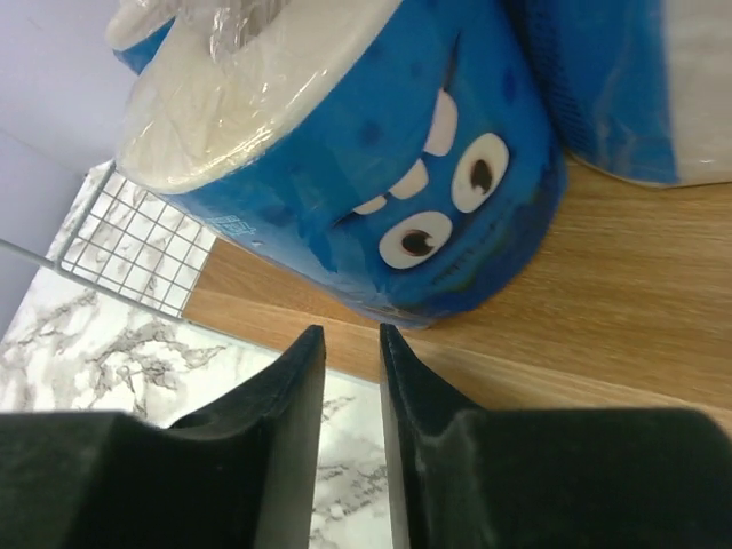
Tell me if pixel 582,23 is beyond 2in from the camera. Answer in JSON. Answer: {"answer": true}
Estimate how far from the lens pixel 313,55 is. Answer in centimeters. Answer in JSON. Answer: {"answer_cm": 8.4}
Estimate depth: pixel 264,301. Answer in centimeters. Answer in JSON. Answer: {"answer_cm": 22.7}
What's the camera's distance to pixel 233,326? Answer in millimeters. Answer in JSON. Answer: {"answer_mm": 233}
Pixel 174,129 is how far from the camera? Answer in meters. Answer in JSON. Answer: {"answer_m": 0.107}
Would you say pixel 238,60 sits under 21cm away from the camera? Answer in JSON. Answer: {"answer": true}
